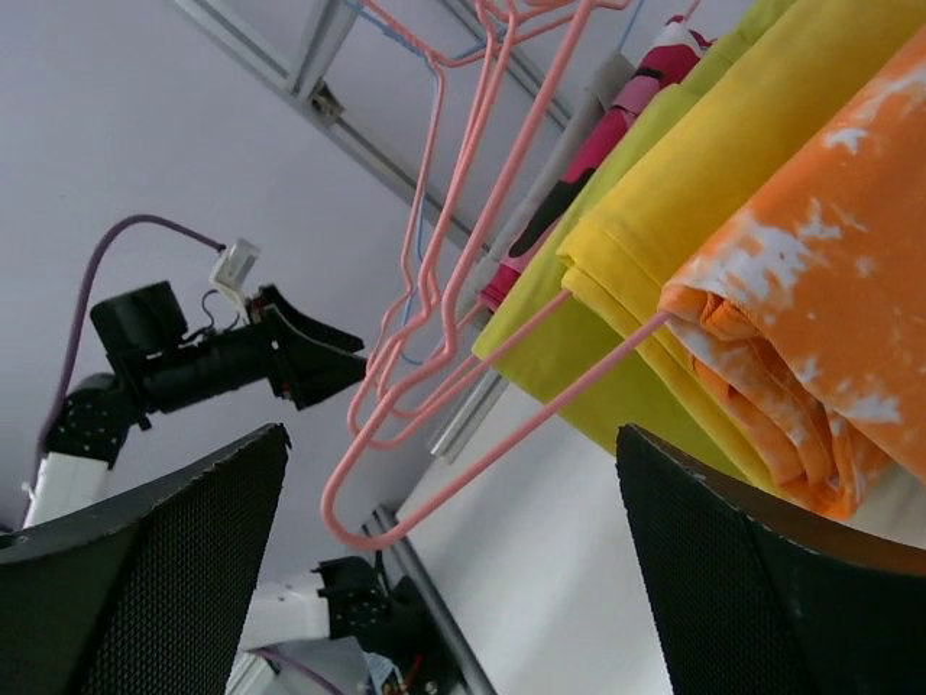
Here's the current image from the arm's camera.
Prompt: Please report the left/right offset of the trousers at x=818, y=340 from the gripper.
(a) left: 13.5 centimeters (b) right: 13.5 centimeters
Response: (b) right: 13.5 centimeters

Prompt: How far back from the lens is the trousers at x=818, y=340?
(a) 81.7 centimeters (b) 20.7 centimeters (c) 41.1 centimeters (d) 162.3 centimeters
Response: (b) 20.7 centimeters

